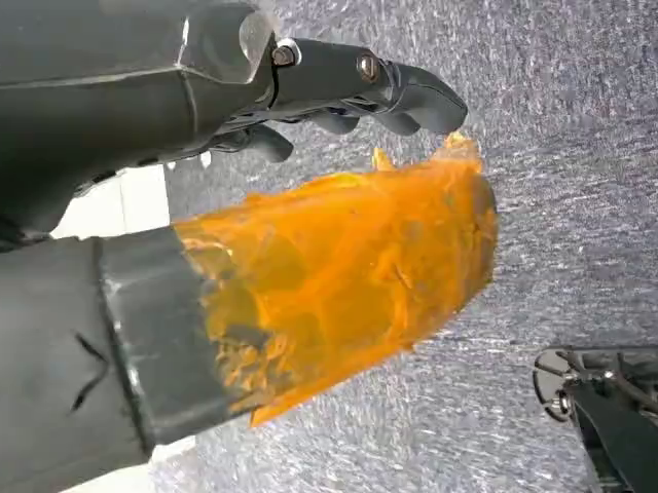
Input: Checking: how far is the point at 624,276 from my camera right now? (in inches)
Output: 19.7
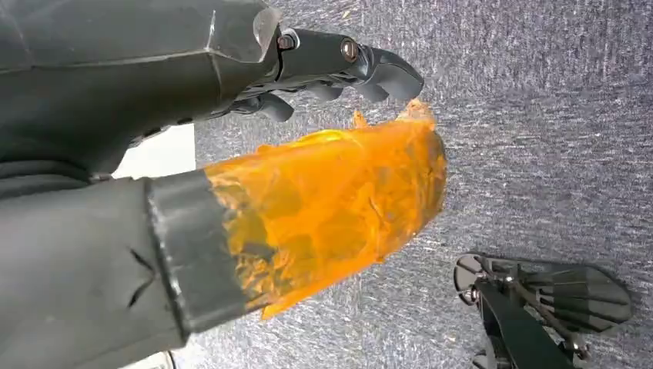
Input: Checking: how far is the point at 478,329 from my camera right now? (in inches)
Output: 23.7
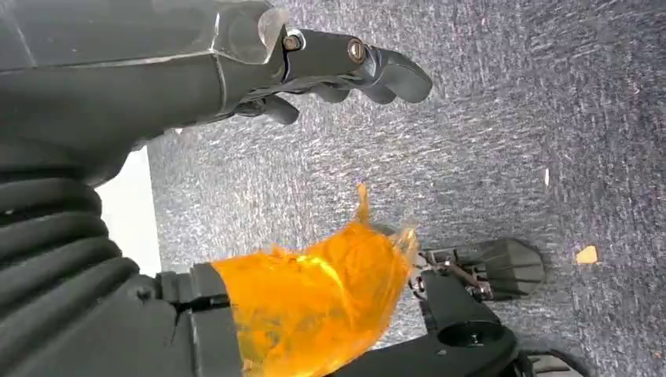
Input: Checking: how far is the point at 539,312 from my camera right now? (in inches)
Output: 21.5
